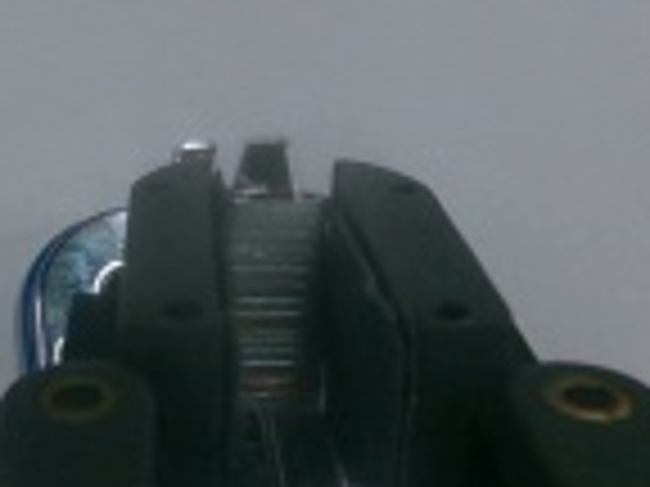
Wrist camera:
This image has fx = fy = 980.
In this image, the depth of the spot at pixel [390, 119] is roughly 17 cm.
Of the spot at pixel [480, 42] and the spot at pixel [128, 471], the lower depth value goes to the spot at pixel [128, 471].
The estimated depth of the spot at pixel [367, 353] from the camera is 8 cm.
